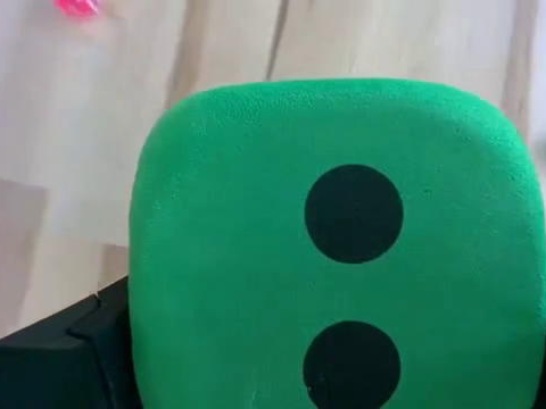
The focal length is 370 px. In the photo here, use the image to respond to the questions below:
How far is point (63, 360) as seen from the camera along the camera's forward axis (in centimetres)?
5.3

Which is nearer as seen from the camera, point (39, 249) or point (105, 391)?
point (105, 391)

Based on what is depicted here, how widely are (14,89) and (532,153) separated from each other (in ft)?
0.841

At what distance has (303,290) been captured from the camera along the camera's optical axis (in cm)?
6.1

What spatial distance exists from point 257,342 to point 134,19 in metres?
0.174

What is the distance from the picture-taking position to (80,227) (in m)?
0.177

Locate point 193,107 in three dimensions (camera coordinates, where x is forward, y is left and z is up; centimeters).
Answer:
(6.2, 1.3, 1.6)

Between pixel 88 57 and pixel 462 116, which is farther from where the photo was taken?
pixel 88 57

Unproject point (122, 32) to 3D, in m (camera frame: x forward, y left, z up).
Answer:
(0.179, 0.071, 0.082)

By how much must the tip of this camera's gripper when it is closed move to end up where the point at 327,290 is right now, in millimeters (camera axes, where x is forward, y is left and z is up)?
(-48, 9, 4)

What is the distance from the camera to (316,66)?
0.181 m

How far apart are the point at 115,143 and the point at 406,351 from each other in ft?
0.528

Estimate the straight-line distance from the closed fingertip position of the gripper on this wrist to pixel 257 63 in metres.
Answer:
0.116

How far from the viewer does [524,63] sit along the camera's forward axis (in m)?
0.184

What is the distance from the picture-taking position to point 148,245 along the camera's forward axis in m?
0.062

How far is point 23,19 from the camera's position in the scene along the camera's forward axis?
0.178 metres

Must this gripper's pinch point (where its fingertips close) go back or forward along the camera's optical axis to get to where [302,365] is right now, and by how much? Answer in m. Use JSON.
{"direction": "back", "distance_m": 0.047}

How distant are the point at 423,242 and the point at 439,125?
19 mm

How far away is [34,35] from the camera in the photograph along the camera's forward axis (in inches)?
7.02

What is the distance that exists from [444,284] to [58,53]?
19.4 centimetres

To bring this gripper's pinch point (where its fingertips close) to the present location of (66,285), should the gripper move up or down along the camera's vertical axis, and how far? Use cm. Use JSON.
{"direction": "down", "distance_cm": 1.9}

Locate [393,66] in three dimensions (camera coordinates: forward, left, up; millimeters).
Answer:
(182, -61, 70)

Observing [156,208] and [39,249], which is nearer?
[156,208]

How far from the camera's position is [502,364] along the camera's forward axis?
6.1 centimetres
